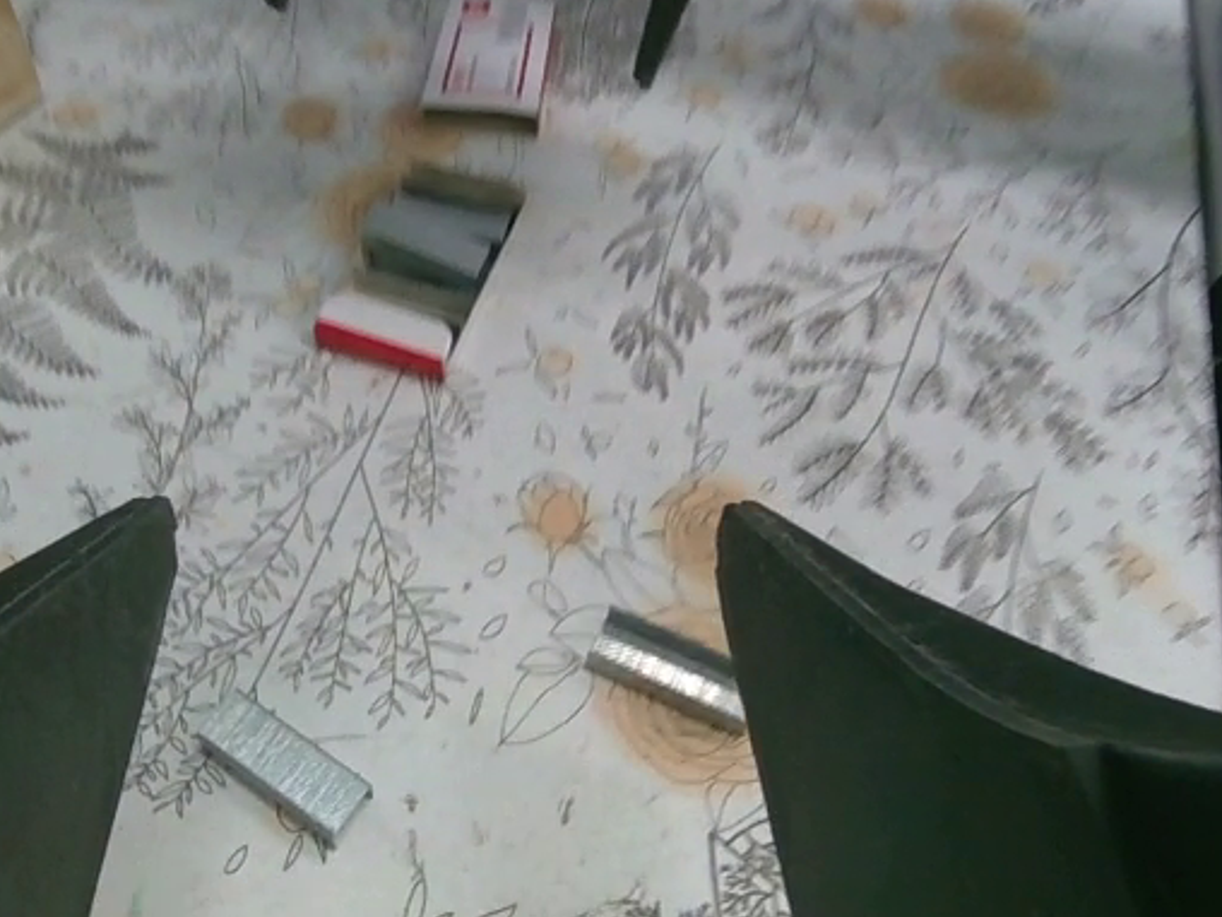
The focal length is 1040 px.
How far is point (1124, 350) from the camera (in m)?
0.284
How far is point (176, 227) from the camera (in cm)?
31.6
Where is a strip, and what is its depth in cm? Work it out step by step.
Location: (258, 744)
Opposite edges: (212, 712), (353, 817)
Apparent span = sqrt((353 - 212)**2 + (817 - 712)**2) = 176 px
Real span ~ 3.7 cm
Distance from the camera = focal length * real span / apparent span = 1040 * 3.7 / 176 = 21.9 cm
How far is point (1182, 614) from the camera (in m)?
0.234
